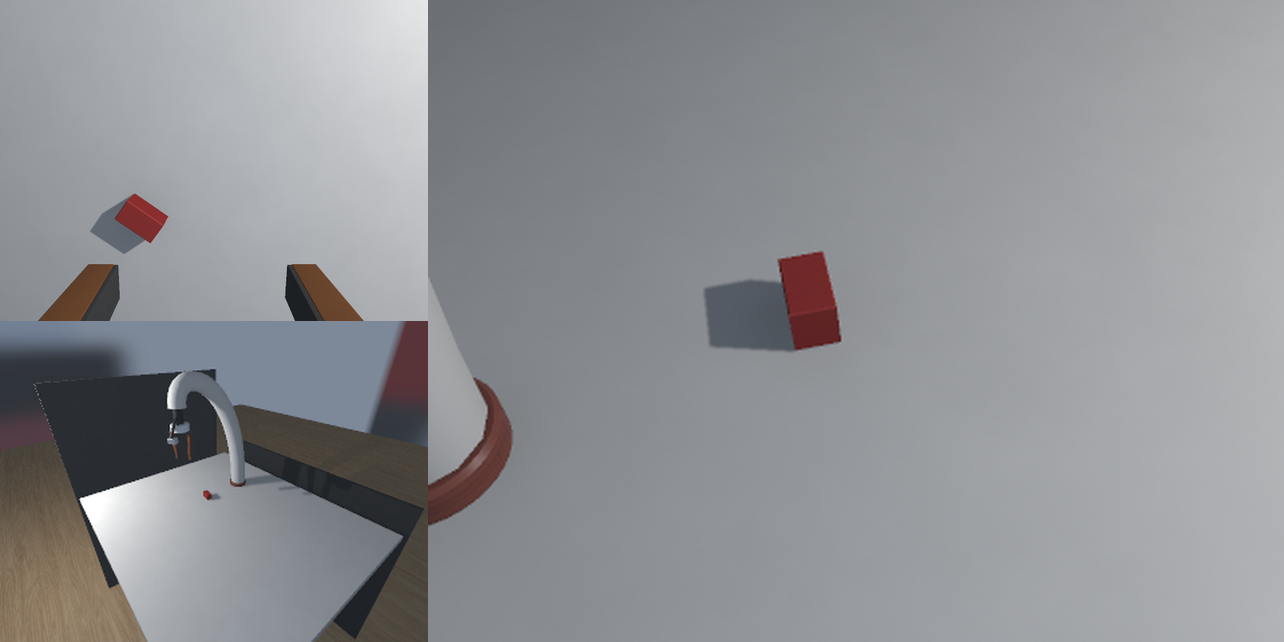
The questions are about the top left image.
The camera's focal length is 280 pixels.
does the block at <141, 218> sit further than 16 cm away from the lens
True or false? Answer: True
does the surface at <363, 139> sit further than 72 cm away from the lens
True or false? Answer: False
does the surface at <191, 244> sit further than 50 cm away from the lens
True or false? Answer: False
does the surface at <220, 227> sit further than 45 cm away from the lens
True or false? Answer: False
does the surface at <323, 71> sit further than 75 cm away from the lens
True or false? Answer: False
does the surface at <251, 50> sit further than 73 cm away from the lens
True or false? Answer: False
